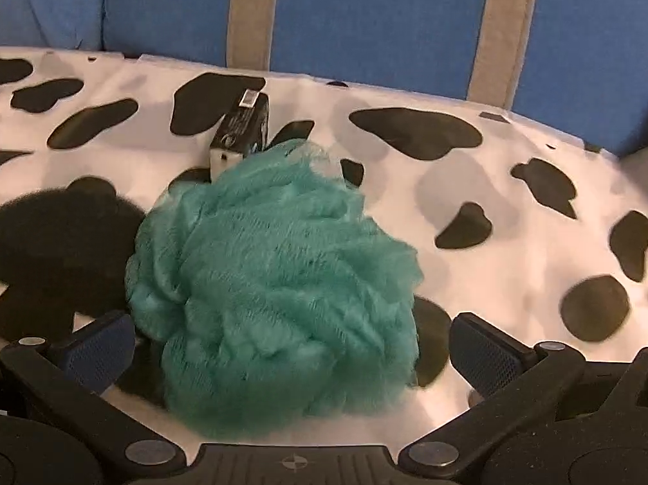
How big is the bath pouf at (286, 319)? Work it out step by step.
Real size ~ 10.7 cm
Edge pixels: (230, 168), (322, 414)
Size in pixels = sqrt((322 - 230)**2 + (414 - 168)**2) = 263 px
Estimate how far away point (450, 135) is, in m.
0.370
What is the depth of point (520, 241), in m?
0.282
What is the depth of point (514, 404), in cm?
6.6
